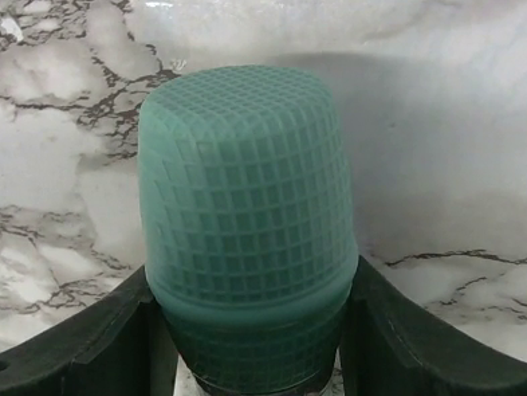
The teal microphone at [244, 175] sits 6.3 cm from the gripper's fingertips.
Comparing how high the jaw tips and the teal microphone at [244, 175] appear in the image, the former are lower.
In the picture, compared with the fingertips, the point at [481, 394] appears lower.
